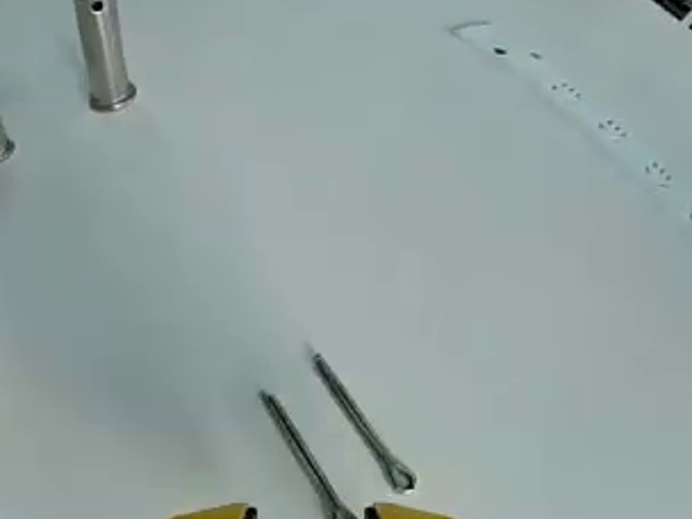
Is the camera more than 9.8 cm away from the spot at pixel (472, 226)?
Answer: Yes
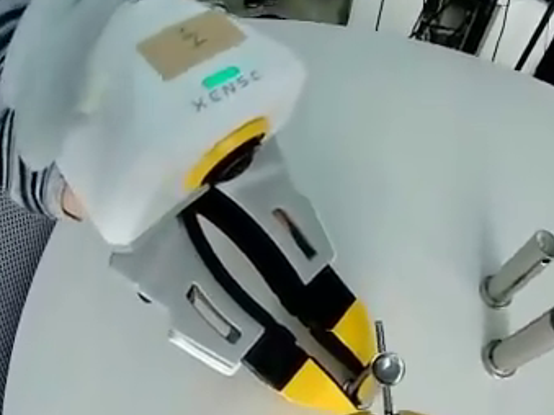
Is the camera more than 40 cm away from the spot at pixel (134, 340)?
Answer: No
